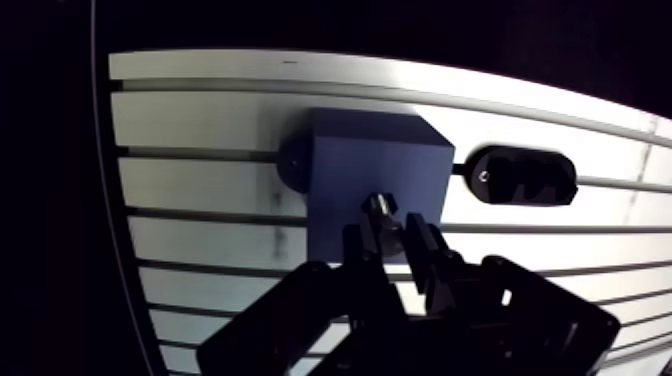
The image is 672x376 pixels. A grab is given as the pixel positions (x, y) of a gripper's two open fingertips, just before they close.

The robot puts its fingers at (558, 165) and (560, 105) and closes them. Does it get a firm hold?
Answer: No

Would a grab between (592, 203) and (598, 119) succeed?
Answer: No

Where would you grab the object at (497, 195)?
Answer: [[518, 212], [532, 134]]

